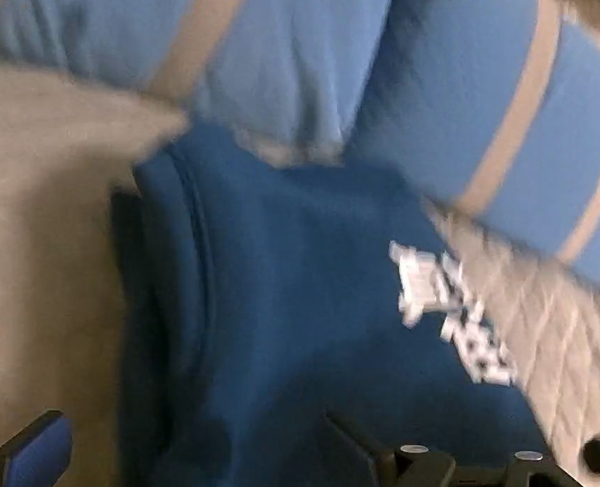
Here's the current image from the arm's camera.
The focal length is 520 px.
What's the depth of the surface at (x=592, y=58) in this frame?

23.2 inches

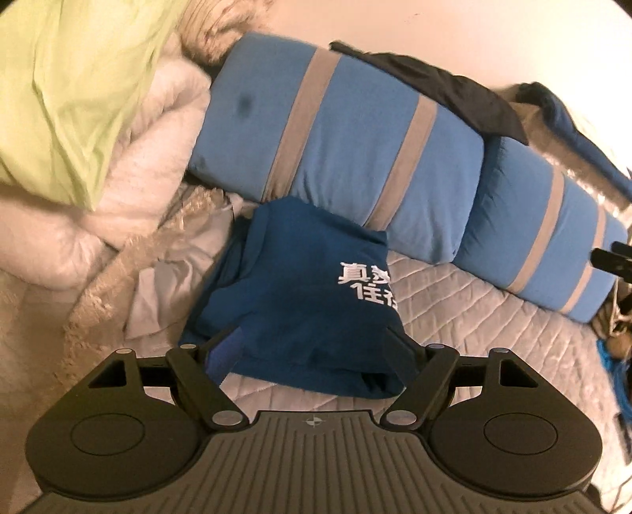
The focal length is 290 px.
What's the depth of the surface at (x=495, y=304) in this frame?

21.5 inches

